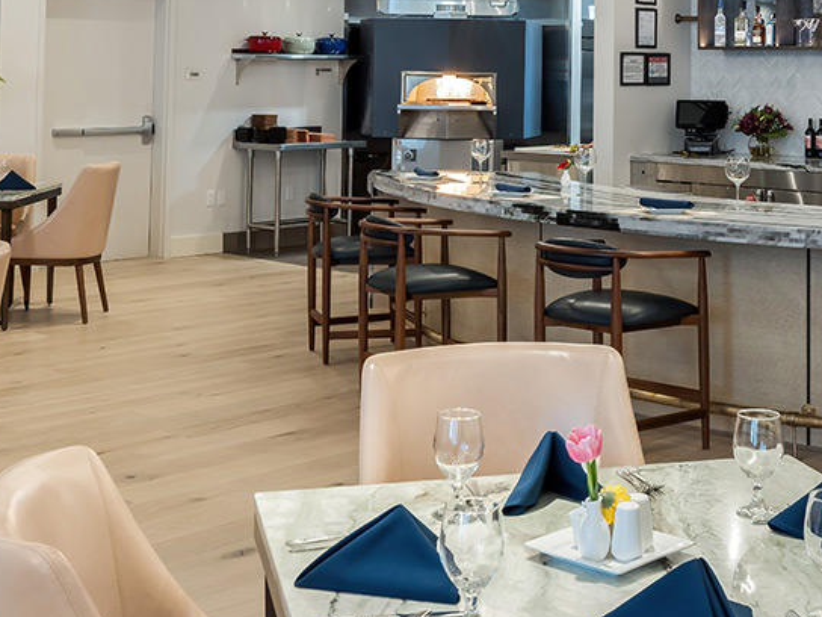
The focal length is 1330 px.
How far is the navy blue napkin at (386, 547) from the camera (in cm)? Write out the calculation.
Endpoints: (296, 579), (460, 598)
Actual size ≈ 22.5 cm
Apparent size = √((460 - 296)² + (598 - 579)²) = 165 px
Distance from the camera = focal length × actual size / apparent size = 1330 × 22.5 / 165 = 181.4 cm
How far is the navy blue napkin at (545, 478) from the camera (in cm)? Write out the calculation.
Endpoints: (508, 495), (588, 495)
Actual size ≈ 13.5 cm
Apparent size = 588 - 508 = 80 px
Distance from the camera = focal length × actual size / apparent size = 1330 × 13.5 / 80 = 224.4 cm
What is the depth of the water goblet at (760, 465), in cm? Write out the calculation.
Endpoints: (757, 408), (757, 523)
Actual size ≈ 18.1 cm
Apparent size = 523 - 408 = 115 px
Distance from the camera = focal length × actual size / apparent size = 1330 × 18.1 / 115 = 209.3 cm
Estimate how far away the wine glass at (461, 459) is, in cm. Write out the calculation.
Endpoints: (457, 407), (457, 499)
Actual size ≈ 13.2 cm
Apparent size = 499 - 407 = 92 px
Distance from the camera = focal length × actual size / apparent size = 1330 × 13.2 / 92 = 190.8 cm
